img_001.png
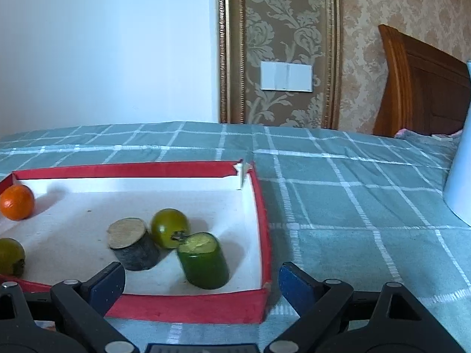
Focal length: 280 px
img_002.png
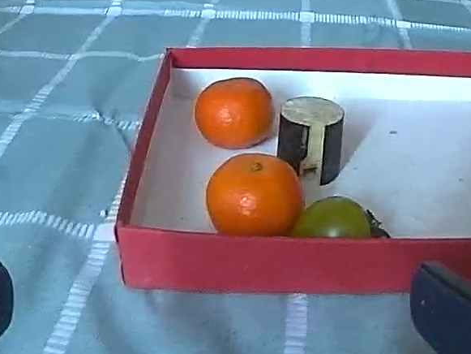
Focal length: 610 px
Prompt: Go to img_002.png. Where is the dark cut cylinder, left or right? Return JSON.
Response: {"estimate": "right"}

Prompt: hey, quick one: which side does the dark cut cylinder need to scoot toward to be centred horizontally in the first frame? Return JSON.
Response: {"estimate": "right"}

